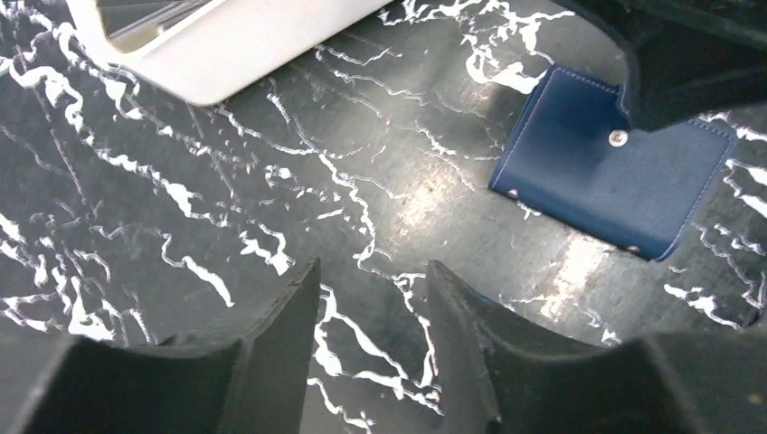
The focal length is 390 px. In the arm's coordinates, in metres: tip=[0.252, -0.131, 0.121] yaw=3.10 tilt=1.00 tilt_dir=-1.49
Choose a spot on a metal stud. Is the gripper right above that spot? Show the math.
Metal stud: at (619, 136)
Going straight down, the gripper lands at: (402, 266)
Offset right in the picture ≈ 0.124 m
Offset up in the picture ≈ 0.073 m
Picture right, in the arm's axes = (cos(yaw), sin(yaw)) = (cos(3.10), sin(3.10)) = (-0.999, 0.042)
Picture up, in the arm's axes = (-sin(yaw), cos(yaw)) = (-0.042, -0.999)
Move = offset right · picture right + offset up · picture up = 0.124 · (-0.999, 0.042) + 0.073 · (-0.042, -0.999) = (-0.127, -0.068) m
Target = tip + move = (0.252, -0.131) + (-0.127, -0.068) = (0.125, -0.199) m
Length of the move = √((-0.127)² + (-0.068)²) = 0.144 m
Lined up (within 0.02 m)? 0.144 ≥ 0.02, so no
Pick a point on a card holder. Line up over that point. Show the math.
Card holder: at (616, 180)
Going straight down, the gripper lands at: (402, 266)
Offset right in the picture ≈ 0.122 m
Offset up in the picture ≈ 0.048 m
Picture right, in the arm's axes = (cos(yaw), sin(yaw)) = (cos(3.10), sin(3.10)) = (-0.999, 0.042)
Picture up, in the arm's axes = (-sin(yaw), cos(yaw)) = (-0.042, -0.999)
Move = offset right · picture right + offset up · picture up = 0.122 · (-0.999, 0.042) + 0.048 · (-0.042, -0.999) = (-0.124, -0.043) m
Target = tip + move = (0.252, -0.131) + (-0.124, -0.043) = (0.128, -0.174) m
Length of the move = √((-0.124)² + (-0.043)²) = 0.131 m
Lined up to begin with (within 0.02 m)? 0.131 ≥ 0.02, so no
